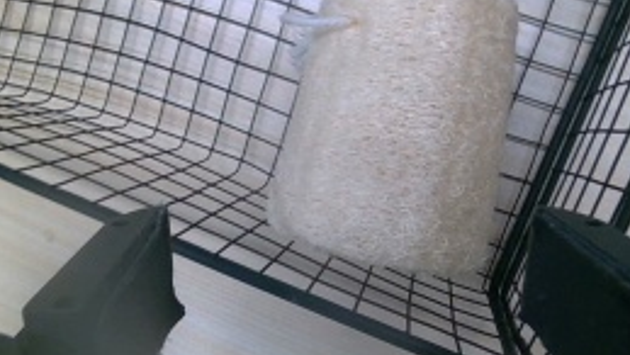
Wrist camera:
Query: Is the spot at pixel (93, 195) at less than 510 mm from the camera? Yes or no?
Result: Yes
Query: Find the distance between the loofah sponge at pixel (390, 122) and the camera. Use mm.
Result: 137 mm
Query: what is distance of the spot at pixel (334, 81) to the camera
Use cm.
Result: 15 cm
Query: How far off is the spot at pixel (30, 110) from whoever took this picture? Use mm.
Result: 238 mm
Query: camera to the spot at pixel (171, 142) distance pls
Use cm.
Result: 22 cm
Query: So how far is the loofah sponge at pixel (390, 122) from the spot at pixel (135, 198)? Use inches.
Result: 5 in
